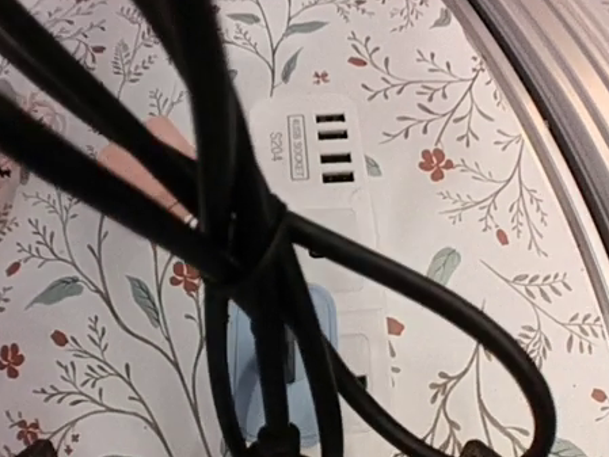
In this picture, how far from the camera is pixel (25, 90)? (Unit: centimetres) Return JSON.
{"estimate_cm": 25.8}

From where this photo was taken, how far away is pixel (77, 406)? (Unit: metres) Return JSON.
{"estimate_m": 0.172}

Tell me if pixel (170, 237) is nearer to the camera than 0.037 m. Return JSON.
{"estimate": false}

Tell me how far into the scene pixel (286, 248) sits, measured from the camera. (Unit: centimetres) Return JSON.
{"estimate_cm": 7.0}

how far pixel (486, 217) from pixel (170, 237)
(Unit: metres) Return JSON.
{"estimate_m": 0.184}

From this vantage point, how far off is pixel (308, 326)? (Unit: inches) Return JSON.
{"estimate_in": 3.0}

